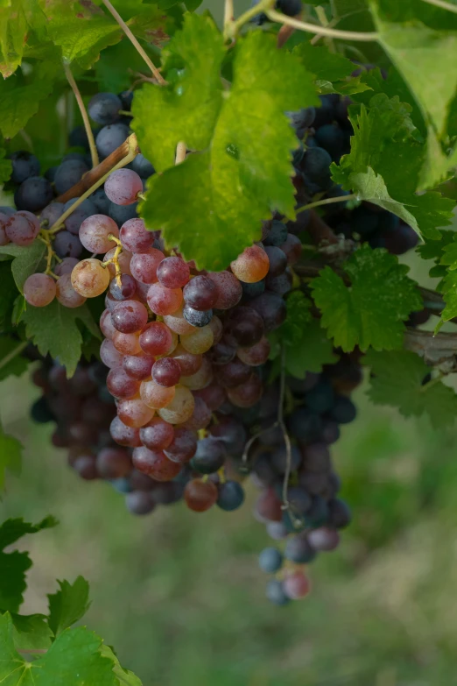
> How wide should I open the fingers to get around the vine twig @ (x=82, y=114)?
approximately 3 mm
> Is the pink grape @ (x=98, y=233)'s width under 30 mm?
yep
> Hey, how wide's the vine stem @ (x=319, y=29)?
approximately 3 mm
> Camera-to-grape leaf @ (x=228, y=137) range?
approximately 431 mm
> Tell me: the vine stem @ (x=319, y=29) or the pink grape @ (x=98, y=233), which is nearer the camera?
the vine stem
